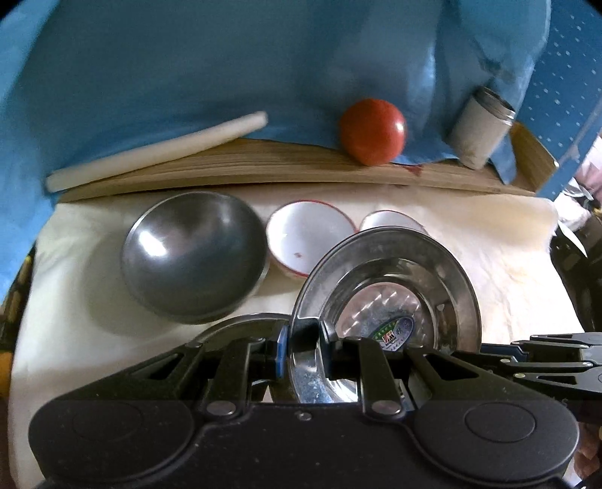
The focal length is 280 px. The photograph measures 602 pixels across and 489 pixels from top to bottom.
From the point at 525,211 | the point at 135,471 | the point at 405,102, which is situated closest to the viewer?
the point at 135,471

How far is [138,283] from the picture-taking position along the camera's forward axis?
7.72 inches

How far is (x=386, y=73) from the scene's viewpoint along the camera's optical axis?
232mm

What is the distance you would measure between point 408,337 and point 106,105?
0.323 meters

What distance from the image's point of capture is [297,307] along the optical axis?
15.7 centimetres

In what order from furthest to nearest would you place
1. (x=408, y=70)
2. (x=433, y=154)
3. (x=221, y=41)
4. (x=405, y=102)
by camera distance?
(x=433, y=154)
(x=405, y=102)
(x=408, y=70)
(x=221, y=41)

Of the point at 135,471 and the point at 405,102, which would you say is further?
the point at 405,102

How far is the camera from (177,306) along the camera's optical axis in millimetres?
200

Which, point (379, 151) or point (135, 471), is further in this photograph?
point (379, 151)

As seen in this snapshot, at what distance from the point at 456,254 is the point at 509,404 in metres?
0.318

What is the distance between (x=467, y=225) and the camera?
0.355 meters

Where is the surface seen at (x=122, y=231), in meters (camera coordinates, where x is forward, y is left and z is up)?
(0.259, 0.194, 0.030)

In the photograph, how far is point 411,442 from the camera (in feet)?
0.151

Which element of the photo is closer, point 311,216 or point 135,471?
point 135,471

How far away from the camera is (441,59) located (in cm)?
24.2

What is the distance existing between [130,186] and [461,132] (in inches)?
15.57

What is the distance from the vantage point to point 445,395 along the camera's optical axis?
60 millimetres

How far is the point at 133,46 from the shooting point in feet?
0.501

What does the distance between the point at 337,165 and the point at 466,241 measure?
215 mm

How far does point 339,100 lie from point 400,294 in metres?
0.209

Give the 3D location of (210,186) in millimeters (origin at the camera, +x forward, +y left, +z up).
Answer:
(294, 101, 79)

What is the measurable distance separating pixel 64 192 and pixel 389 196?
1.233 feet

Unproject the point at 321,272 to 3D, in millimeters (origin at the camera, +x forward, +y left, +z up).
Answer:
(166, -11, -8)
